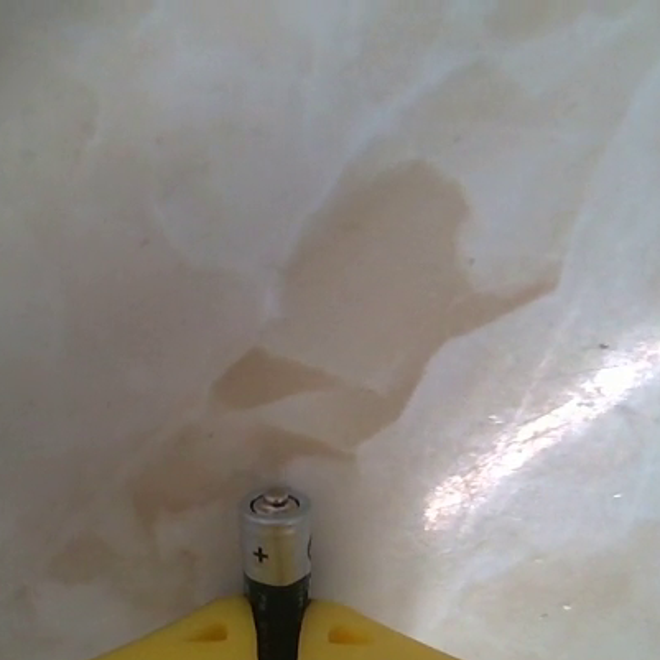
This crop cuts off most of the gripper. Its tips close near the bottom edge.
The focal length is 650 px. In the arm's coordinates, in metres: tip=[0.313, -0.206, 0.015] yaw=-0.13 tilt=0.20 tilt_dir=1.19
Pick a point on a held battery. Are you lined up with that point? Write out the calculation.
Held battery: at (275, 543)
Spot straight below the gripper: (278, 624)
Error right in the picture ≈ -0.001 m
Error up in the picture ≈ 0.017 m
Picture right, in the arm's axes = (cos(yaw), sin(yaw)) = (cos(-0.13), sin(-0.13)) = (0.992, -0.130)
Picture up, in the arm's axes = (-sin(yaw), cos(yaw)) = (0.130, 0.992)
Move = error right · picture right + error up · picture up = -0.001 · (0.992, -0.130) + 0.017 · (0.130, 0.992) = (0.001, 0.017) m
New position = tip + move = (0.313, -0.206) + (0.001, 0.017) = (0.314, -0.189) m
Length of the move = √(0.001² + 0.017²) = 0.017 m
Lined up (within 0.02 m)? 0.017 < 0.02, so yes
